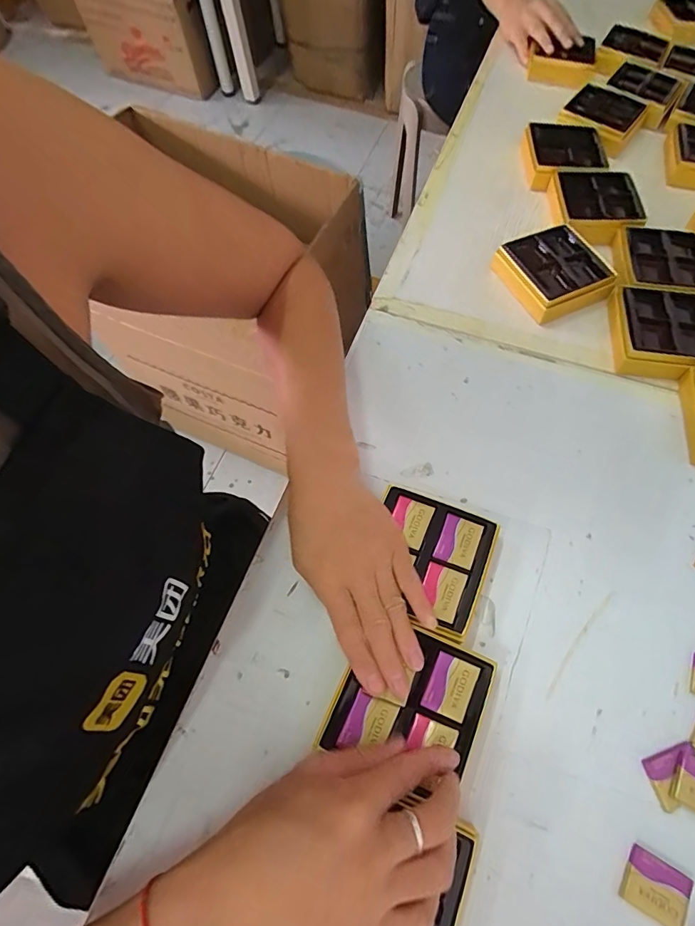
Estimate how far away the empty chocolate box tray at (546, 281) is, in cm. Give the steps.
Edge pixels: (522, 237), (582, 308)
Actual size ≈ 10.3 cm
Size in the image = sqrt((582 - 522)^2 + (308 - 237)^2) = 93 px
Focal length ≈ 440 px
Depth = focal length * actual size / size in the image = 440 * 10.3 / 93 = 48.7 cm
